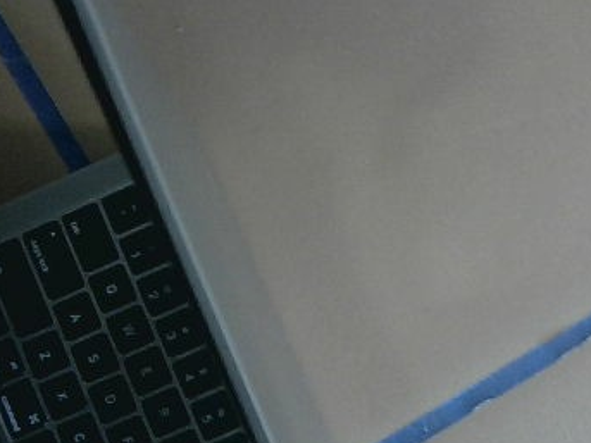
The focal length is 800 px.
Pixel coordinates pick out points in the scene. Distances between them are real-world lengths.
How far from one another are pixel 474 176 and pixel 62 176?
180mm

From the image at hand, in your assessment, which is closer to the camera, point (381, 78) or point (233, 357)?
point (233, 357)

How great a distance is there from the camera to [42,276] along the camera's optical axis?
342mm

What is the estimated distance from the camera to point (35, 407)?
0.334 m

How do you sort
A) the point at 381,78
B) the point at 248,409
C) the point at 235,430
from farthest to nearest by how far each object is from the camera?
the point at 381,78, the point at 235,430, the point at 248,409

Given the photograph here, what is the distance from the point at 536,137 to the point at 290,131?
107mm

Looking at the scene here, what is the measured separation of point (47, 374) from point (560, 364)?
218 mm

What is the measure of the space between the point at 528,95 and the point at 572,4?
0.044 meters

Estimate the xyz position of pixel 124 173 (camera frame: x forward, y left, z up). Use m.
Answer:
(0.347, 0.073, 0.021)

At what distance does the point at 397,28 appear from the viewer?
0.357m

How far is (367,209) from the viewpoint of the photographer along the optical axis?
0.349m

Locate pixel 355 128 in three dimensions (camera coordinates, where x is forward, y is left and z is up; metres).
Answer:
(0.353, -0.026, 0.040)

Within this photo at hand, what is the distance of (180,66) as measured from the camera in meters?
0.359

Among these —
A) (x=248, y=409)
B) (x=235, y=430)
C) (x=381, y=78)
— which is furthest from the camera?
(x=381, y=78)

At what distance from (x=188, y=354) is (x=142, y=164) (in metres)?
0.212

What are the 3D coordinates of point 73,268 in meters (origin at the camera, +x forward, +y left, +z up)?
(0.341, 0.095, -0.020)

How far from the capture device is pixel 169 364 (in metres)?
0.336

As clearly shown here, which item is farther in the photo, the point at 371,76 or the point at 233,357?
the point at 371,76

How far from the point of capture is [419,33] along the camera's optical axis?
35.6 cm

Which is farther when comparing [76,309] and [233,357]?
[76,309]

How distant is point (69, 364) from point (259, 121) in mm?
133

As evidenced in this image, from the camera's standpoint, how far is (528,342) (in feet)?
1.118

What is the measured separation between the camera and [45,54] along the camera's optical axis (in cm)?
36.2
